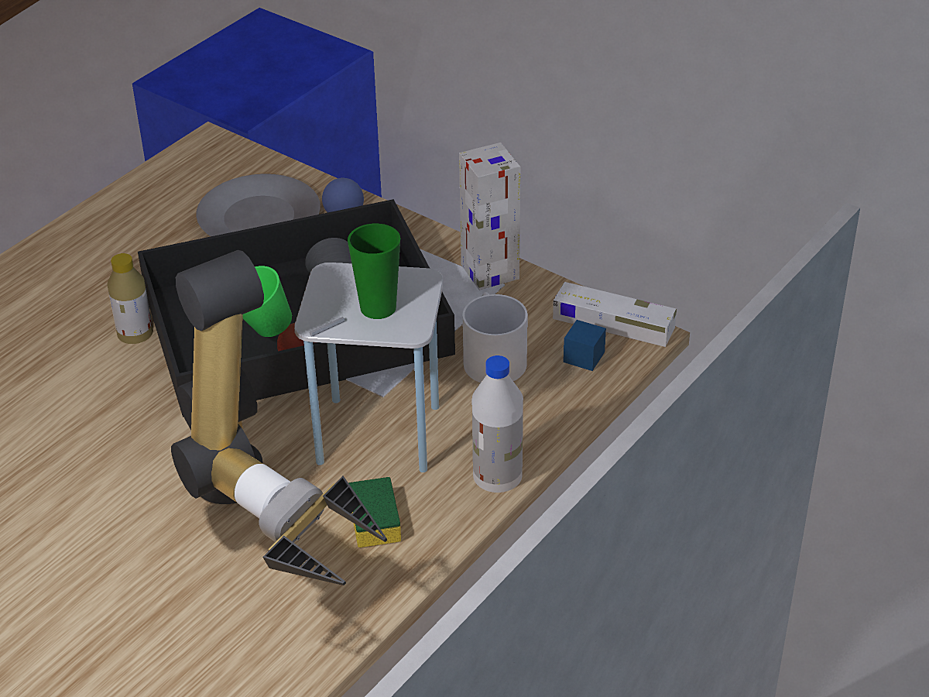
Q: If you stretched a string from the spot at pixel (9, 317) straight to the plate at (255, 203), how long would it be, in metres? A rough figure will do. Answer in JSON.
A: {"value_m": 0.4}
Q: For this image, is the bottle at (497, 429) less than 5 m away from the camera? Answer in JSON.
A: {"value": true}
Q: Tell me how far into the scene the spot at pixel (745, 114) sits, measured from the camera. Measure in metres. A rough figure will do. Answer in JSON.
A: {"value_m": 4.4}
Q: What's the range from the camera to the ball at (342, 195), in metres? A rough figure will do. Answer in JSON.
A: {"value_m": 2.6}
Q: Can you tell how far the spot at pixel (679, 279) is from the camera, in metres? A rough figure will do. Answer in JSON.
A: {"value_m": 3.8}
